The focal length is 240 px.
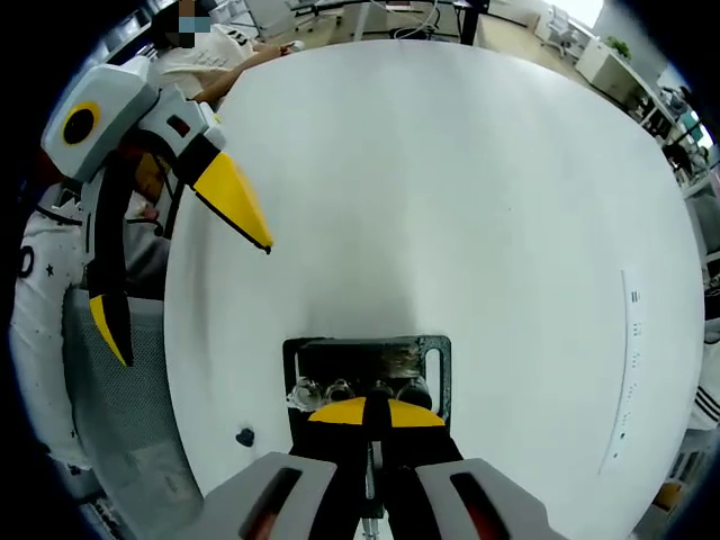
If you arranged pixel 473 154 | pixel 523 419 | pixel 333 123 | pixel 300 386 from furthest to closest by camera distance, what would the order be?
pixel 333 123 > pixel 473 154 > pixel 523 419 > pixel 300 386

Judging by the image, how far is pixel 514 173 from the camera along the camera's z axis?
20.1 centimetres

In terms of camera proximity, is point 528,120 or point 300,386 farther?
point 528,120

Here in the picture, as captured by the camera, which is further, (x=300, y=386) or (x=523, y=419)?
(x=523, y=419)

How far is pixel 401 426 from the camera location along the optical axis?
79 mm

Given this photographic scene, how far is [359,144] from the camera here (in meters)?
0.22

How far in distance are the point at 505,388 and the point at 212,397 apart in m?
0.29

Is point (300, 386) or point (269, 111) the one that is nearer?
point (300, 386)

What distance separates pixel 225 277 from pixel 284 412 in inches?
5.67

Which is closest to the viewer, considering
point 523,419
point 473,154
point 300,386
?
point 300,386

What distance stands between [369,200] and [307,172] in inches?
2.96

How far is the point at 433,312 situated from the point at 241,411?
0.686ft

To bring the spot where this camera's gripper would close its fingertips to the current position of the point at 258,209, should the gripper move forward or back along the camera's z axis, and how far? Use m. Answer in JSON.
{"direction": "back", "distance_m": 0.036}

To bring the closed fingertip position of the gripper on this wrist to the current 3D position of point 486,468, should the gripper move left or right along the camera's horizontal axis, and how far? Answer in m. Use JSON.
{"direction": "right", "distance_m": 0.029}

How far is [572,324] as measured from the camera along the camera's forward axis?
17.3 cm

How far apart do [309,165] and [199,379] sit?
0.857 ft

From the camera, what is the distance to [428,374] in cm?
18.0

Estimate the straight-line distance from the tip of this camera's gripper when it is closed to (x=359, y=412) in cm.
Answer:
3.8

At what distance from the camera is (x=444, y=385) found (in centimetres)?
17.6

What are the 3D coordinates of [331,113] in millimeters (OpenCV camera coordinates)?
(-47, -209, 232)

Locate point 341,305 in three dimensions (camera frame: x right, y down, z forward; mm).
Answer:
(-24, 17, 196)

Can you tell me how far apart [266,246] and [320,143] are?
0.631 feet

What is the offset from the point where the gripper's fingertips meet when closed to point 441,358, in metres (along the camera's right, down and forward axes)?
(0.053, -0.003, 0.054)

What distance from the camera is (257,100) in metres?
0.26

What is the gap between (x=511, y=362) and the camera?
0.577 ft

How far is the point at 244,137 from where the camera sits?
24.1cm

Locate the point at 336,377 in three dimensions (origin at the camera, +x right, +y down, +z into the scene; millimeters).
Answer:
(-21, 59, 143)
